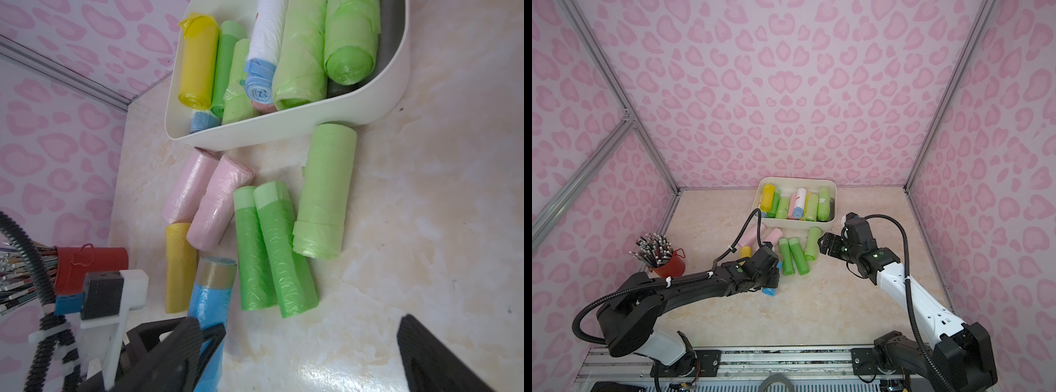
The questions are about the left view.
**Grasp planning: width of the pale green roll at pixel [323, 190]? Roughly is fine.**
5 centimetres

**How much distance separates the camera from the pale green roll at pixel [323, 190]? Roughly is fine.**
24 centimetres

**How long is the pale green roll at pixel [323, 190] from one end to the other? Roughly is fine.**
13 centimetres

